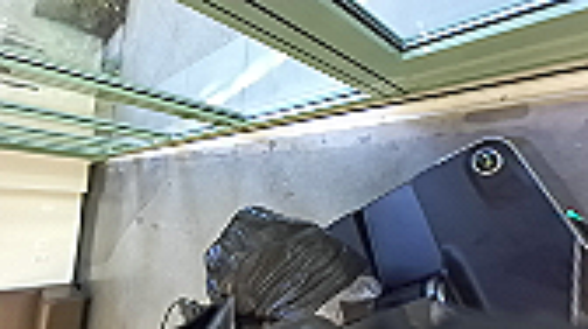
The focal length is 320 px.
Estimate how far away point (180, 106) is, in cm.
169.9
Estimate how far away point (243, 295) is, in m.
0.632
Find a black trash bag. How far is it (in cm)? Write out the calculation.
Location: (281, 267)
Edge pixels: (220, 232), (321, 302)
Size in pixels = sqrt((321 - 220)^2 + (302 - 232)^2) = 123 px
Physical size ≈ 25.8 cm
Depth = focal length * physical size / size in pixels = 320 * 25.8 / 123 = 67.1 cm
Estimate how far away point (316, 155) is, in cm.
136.9
